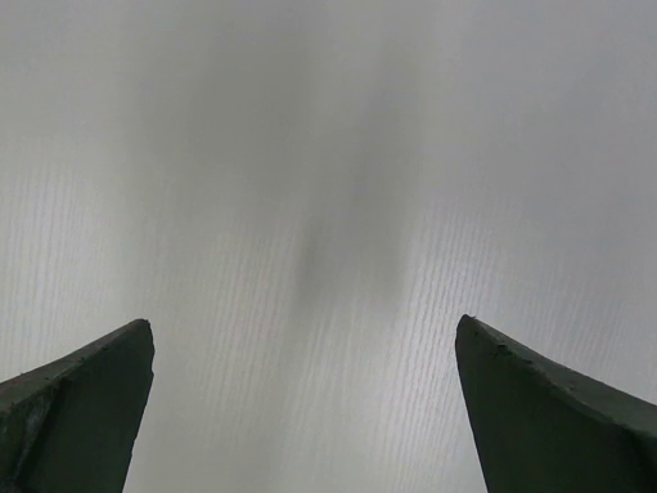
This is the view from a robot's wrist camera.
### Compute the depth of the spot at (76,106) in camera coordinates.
281 mm.

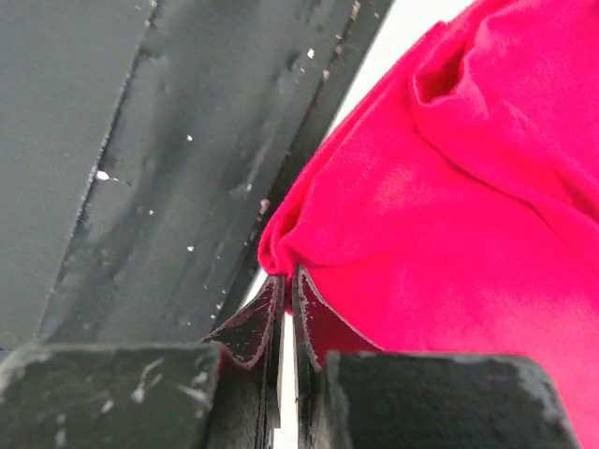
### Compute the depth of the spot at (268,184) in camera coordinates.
141 mm.

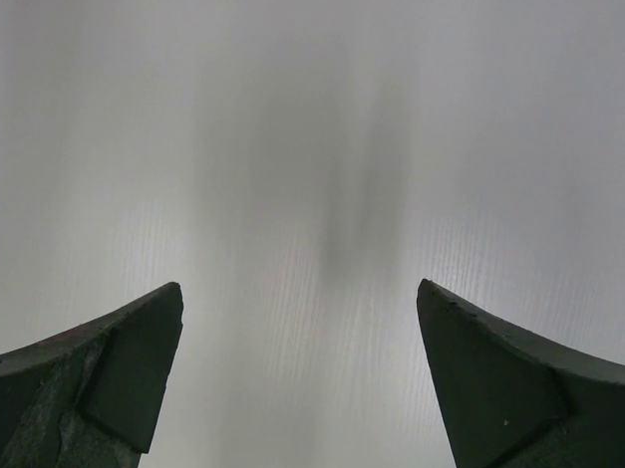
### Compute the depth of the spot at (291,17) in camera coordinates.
294 mm.

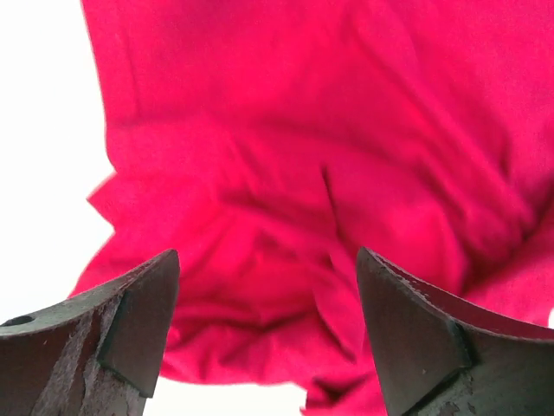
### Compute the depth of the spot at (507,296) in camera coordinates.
200 mm.

